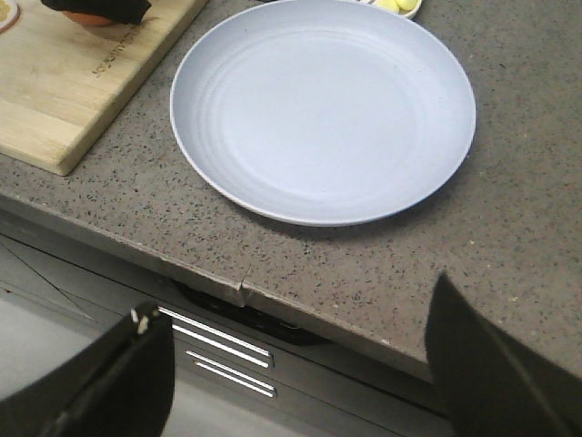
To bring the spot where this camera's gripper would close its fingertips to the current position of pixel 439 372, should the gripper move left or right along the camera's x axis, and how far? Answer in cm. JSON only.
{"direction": "right", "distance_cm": 3.3}

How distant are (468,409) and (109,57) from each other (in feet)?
1.239

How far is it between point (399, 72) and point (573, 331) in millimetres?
231

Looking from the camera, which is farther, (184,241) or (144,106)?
(144,106)

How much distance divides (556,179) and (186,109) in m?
0.282

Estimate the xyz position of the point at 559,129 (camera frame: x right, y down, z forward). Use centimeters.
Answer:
(21.7, -6.2, 36.1)

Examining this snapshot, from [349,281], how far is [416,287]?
43 millimetres

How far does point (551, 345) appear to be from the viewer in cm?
27.3

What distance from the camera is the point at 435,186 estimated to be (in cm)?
29.7

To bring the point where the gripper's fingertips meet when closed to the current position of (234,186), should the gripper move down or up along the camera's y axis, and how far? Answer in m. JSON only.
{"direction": "up", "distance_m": 0.047}

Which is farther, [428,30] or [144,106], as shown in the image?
[428,30]

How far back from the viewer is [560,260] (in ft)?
0.990

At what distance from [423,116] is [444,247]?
0.363ft

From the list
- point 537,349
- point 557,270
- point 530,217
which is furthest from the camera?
point 530,217

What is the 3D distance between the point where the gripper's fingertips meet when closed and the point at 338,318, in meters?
0.171

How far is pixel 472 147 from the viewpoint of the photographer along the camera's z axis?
1.154ft

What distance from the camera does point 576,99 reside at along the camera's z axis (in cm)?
37.8

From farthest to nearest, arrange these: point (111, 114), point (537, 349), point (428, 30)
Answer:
point (428, 30) → point (111, 114) → point (537, 349)

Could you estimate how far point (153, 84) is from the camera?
1.258 feet

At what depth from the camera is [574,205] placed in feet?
1.064

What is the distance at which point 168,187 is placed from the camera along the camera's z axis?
0.332 meters

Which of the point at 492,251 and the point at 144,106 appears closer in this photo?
the point at 492,251

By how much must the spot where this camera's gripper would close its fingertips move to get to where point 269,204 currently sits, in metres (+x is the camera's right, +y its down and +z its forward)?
(-0.016, -0.034, 0.193)

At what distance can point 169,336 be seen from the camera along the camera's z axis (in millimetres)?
113

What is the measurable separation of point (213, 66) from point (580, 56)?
0.327 m

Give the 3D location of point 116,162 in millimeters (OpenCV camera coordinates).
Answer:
(-130, -34, 341)

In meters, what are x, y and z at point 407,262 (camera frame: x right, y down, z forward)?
(0.080, 0.037, 0.302)
